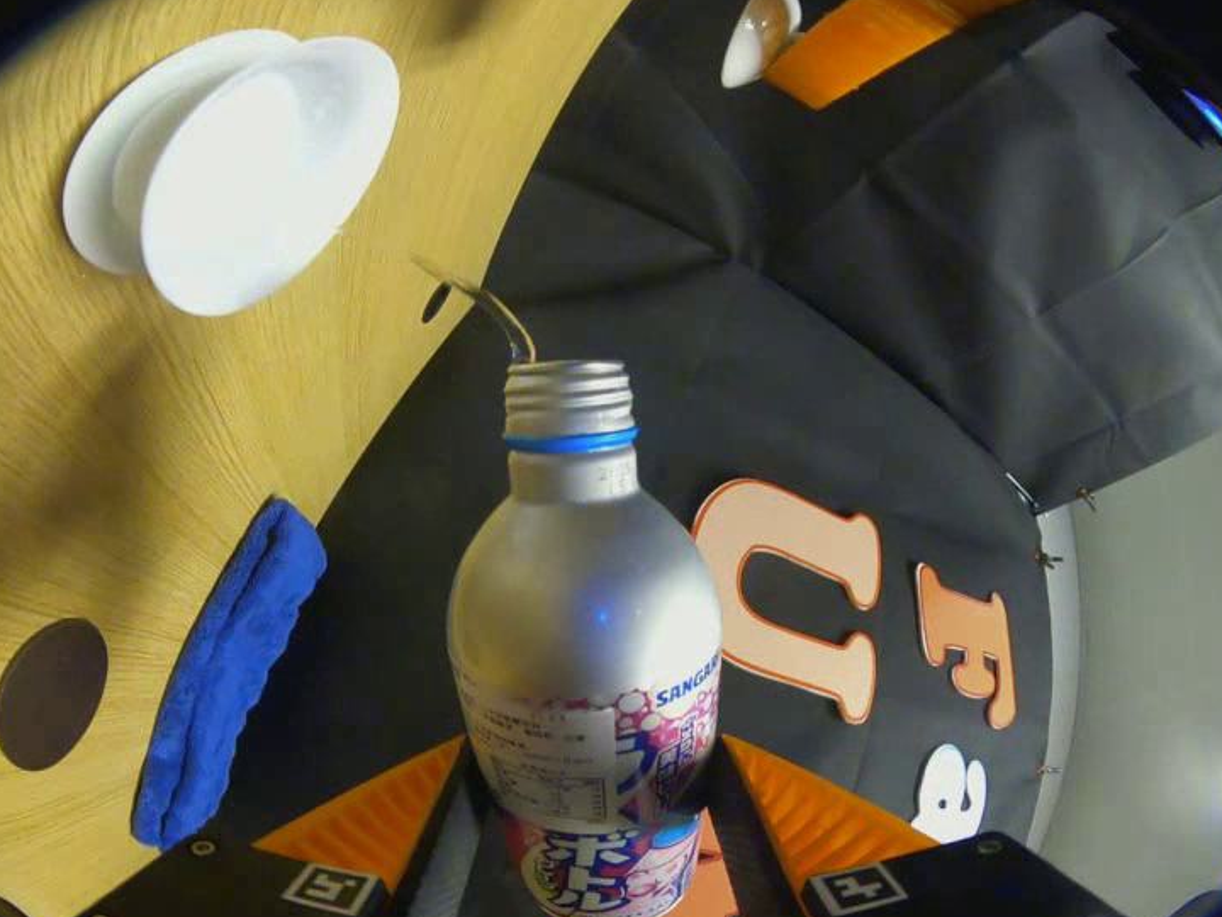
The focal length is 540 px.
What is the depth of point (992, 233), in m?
0.610
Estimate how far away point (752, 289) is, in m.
0.644
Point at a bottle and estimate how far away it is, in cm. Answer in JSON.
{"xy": [582, 627], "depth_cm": 8.9}
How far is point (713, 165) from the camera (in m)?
0.593
